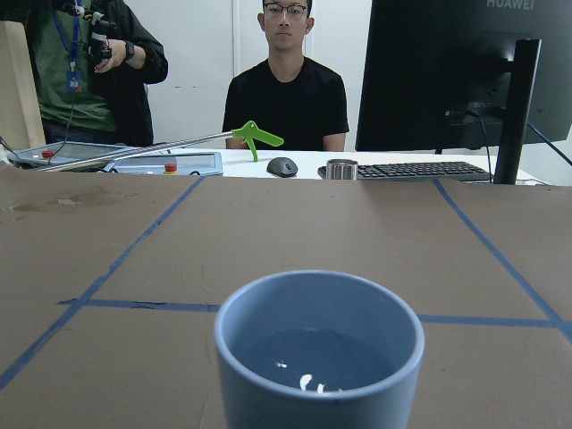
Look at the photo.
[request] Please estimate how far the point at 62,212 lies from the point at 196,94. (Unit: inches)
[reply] Roughly 84 in.
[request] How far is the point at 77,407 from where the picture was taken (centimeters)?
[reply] Roughly 25 cm.
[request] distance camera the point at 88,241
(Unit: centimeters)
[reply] Roughly 47 cm.
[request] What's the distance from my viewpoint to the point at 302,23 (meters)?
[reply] Roughly 1.45 m.
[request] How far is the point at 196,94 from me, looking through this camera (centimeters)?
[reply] Roughly 254 cm.
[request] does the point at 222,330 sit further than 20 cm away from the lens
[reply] No.
